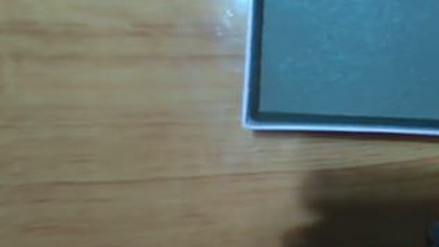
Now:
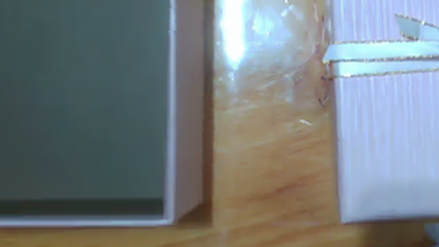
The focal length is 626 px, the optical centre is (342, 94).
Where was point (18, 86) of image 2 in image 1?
[330, 25]
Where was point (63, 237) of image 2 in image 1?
[360, 146]
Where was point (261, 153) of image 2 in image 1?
out of view
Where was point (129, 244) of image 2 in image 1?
[410, 154]
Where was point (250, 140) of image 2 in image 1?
out of view
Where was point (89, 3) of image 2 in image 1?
out of view
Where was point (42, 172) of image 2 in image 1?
[346, 94]
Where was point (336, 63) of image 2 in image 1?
out of view
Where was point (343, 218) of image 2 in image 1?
out of view
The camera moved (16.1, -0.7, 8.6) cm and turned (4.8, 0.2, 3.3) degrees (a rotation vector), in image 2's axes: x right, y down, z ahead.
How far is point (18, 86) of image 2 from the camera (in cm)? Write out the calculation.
Match in image 1: (330, 25)
Lens distortion: small
With the camera's turn undone = (330, 25) rotated by (-4.8, -0.2, -3.3) degrees = (325, 79)
Shift in x = 325 - 18 = 307 px
Pixels from centre = 325 - 342 = -17 px
Depth = (focal length * move right - pixels from centre * move ahead) / shift = (626 * 16.1 - (-17) * 8.6) / 307 = (10078.6 - (-146.2)) / 307 = 10224.8 / 307 = 33.3 cm
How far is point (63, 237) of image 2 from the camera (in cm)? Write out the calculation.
Match in image 1: (360, 146)
Lens distortion: small
With the camera's turn undone = (360, 146) rotated by (-4.8, -0.2, -3.3) degrees = (363, 198)
Shift in x = 363 - 63 = 300 px
Pixels from centre = 363 - 342 = 21 px
Depth = (focal length * move right - pixels from centre * move ahead) / shift = (626 * 16.1 - 21 * 8.6) / 300 = (10078.6 - 180.6) / 300 = 9898 / 300 = 33.0 cm
